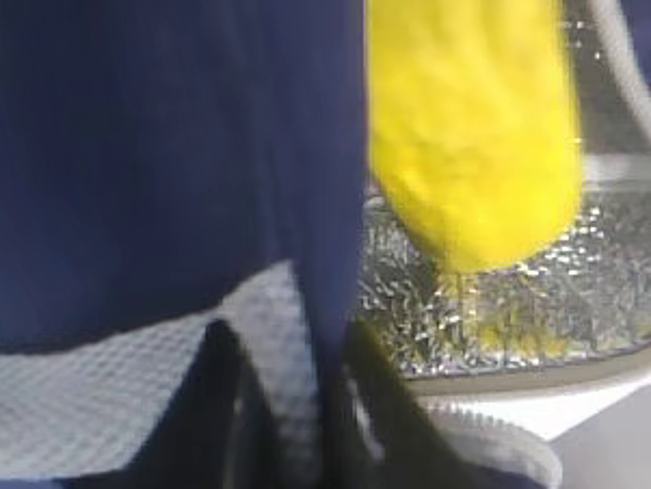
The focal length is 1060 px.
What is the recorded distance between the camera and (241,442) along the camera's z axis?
0.307ft

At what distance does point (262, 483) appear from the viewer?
10.1 centimetres

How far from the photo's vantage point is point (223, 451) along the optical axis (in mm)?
90

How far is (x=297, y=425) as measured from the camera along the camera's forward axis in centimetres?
10.6

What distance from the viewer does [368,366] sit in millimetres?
105

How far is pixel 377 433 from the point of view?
0.093 meters

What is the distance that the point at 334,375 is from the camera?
0.340 feet

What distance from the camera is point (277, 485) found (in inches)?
4.19
